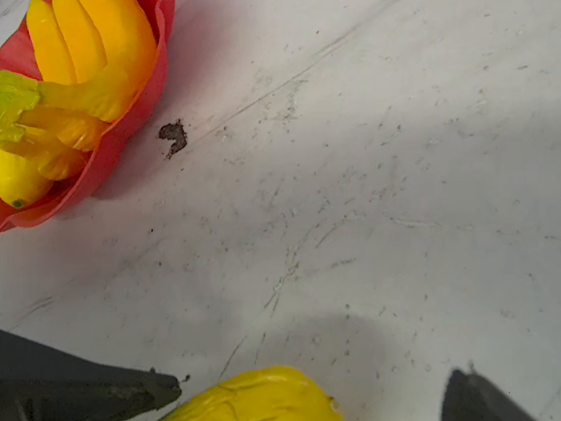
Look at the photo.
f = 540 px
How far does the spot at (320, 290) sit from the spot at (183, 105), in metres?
The spot at (183, 105) and the spot at (320, 290) are 0.160 m apart.

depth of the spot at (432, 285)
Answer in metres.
The camera is separated from the spot at (432, 285) by 0.232 m.

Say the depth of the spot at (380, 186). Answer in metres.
From the lens, the spot at (380, 186) is about 0.257 m away.

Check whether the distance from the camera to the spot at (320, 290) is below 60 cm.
Yep

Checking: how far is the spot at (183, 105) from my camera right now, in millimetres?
The distance between the lens and the spot at (183, 105) is 354 mm.

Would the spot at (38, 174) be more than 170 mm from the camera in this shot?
Yep

